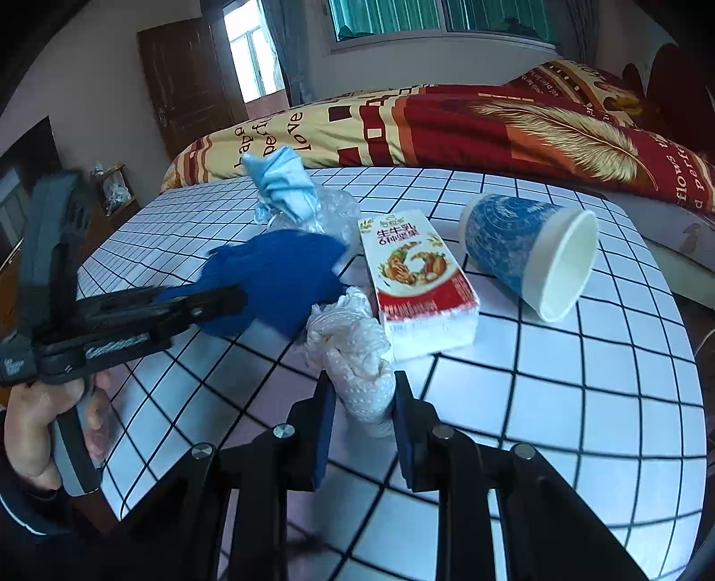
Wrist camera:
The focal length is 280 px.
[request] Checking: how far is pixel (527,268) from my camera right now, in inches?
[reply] About 5.0 inches.
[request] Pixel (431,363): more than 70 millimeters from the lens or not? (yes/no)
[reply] Yes.
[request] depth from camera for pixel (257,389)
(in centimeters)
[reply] About 15.6 centimeters.
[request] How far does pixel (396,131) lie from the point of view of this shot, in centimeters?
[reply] About 38.6 centimeters.
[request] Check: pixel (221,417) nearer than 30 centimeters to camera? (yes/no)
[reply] Yes.
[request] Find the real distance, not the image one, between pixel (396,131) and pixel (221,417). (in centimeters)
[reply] About 45.8 centimeters.
